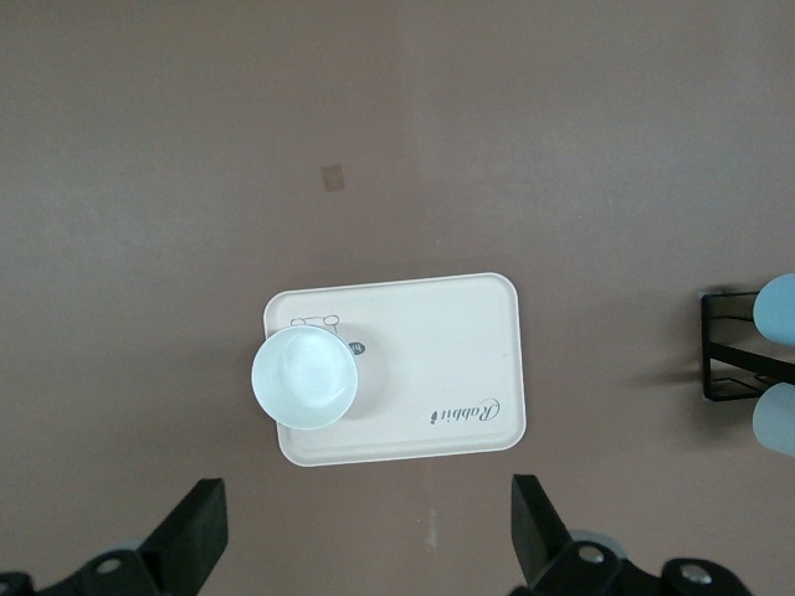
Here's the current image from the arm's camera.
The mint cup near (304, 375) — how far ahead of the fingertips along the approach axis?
16.2 in.
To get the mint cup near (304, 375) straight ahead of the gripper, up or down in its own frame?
Down.
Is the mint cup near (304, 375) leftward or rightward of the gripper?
Left.
